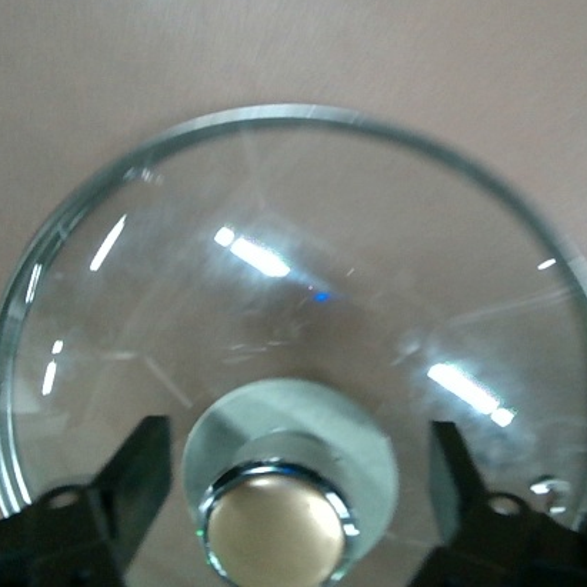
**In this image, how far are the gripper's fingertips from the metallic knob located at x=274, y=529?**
That's about 0.8 in.

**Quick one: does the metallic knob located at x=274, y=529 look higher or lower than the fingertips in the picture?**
In the picture, the metallic knob located at x=274, y=529 appears lower than the fingertips.

